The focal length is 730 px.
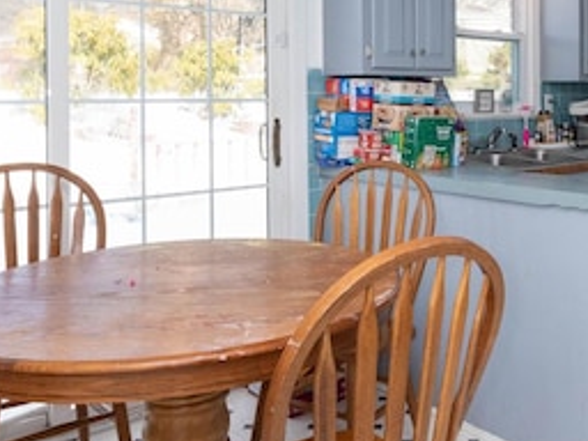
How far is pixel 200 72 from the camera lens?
121 inches

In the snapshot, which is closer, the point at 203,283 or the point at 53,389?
the point at 53,389

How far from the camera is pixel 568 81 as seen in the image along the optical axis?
4127mm

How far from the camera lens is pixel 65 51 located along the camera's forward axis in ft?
9.15

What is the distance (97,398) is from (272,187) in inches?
80.2

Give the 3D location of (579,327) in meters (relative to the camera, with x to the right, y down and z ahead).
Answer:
(0.88, 0.33, 2.14)

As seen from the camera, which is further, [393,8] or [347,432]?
[393,8]

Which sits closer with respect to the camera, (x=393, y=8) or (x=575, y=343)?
(x=575, y=343)

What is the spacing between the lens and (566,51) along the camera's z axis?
401cm

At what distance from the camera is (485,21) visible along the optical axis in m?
4.04

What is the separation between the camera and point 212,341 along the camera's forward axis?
1.33 meters

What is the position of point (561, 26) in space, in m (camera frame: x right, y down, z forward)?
(1.56, -1.14, 4.03)

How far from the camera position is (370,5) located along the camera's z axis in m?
3.06

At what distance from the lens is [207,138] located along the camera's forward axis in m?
3.13

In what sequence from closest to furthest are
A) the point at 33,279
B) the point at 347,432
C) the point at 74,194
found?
the point at 347,432 → the point at 33,279 → the point at 74,194

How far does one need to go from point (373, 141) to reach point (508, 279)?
1.00m

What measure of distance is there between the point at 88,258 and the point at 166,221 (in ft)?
3.08

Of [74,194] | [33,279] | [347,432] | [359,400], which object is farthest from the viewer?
[74,194]

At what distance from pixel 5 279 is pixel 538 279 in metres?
1.49

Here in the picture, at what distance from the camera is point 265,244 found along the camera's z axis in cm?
224

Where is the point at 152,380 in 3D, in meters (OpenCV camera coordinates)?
(-0.22, 0.26, 1.28)

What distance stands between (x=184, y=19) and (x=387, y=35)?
2.70 feet

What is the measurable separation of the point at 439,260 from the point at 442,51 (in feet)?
8.17
